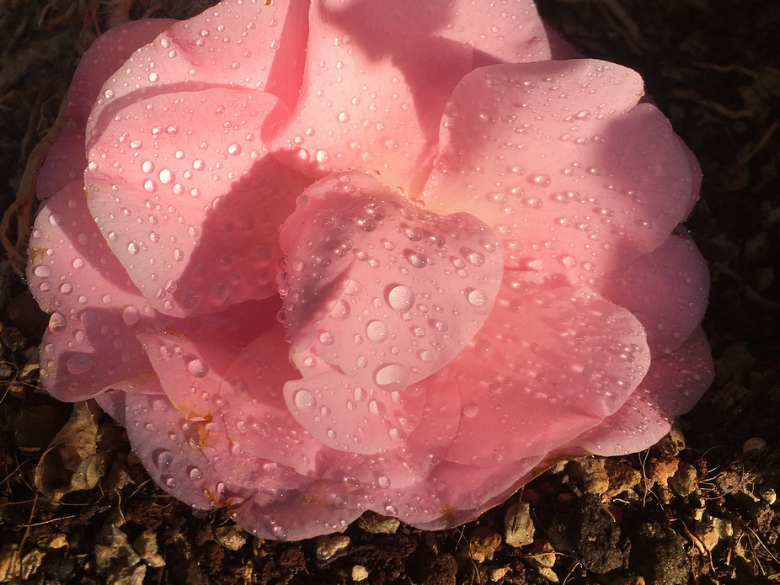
- Length of the straight line joining the pink petal at (563, 165) and the fallen flower at (365, 236) (inches)?
- approx. 1.1 inches
- What's the camera depth reading for the fallen flower at (365, 236) (inches)?
- approx. 4.7 inches
- Range to the pink petal at (563, 165) (inches)?
- approx. 5.2 inches
